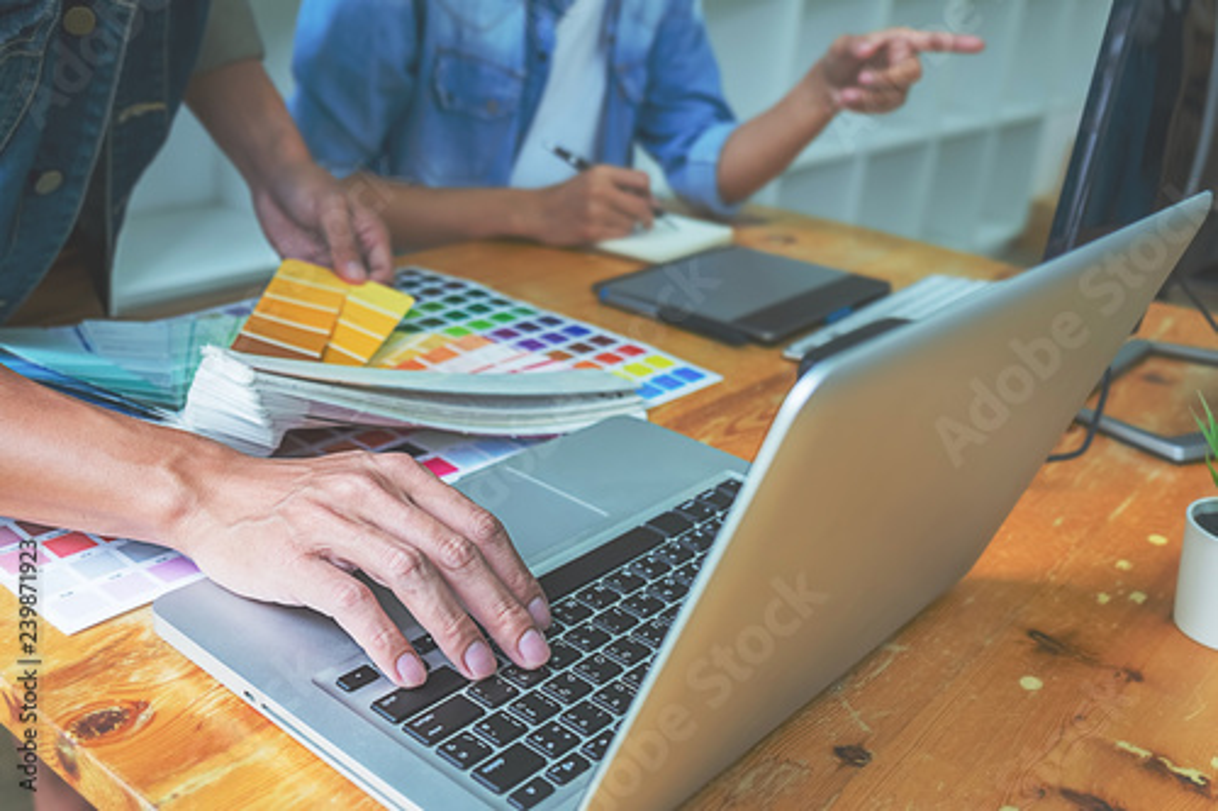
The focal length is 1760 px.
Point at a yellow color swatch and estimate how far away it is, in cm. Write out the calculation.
Pixel: (320, 317)
Edge pixels: (247, 320), (408, 310)
Size in pixels = √((408 - 247)² + (320 - 310)²) = 161 px
Actual size ≈ 11.4 cm
Distance = focal length · actual size / size in pixels = 1760 · 11.4 / 161 = 124.6 cm
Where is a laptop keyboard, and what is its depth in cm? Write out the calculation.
Pixel: (578, 675)
Edge pixels: (442, 758), (739, 485)
Size in pixels = √((739 - 442)² + (758 - 485)²) = 403 px
Actual size ≈ 21.1 cm
Distance = focal length · actual size / size in pixels = 1760 · 21.1 / 403 = 92.1 cm
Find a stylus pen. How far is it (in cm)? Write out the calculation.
Pixel: (585, 166)
Edge pixels: (544, 144), (671, 222)
Size in pixels = √((671 - 544)² + (222 - 144)²) = 149 px
Actual size ≈ 14.6 cm
Distance = focal length · actual size / size in pixels = 1760 · 14.6 / 149 = 172.5 cm
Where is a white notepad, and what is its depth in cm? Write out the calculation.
Pixel: (671, 239)
Edge pixels: (598, 247), (732, 232)
Size in pixels = √((732 - 598)² + (247 - 232)²) = 135 px
Actual size ≈ 12.1 cm
Distance = focal length · actual size / size in pixels = 1760 · 12.1 / 135 = 157.7 cm
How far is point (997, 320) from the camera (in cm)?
84.4
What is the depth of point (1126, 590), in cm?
105.7
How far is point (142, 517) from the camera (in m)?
0.998
